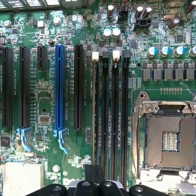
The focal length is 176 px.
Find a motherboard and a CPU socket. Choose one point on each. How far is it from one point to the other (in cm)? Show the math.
Motherboard: pixel (48, 106), depth ≈ 19.9 cm
CPU socket: pixel (171, 139), depth ≈ 18.1 cm
Offset across the image ≈ 13.5 cm
Depth offset = 19.9 - 18.1 = 1.8 cm
Straight-line distance = √(offset across the image² + depth offset²) = √(13.5² + 1.8²) = 13.6 cm
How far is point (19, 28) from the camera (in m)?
0.201
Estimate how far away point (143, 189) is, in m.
0.091
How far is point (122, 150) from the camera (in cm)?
18.6
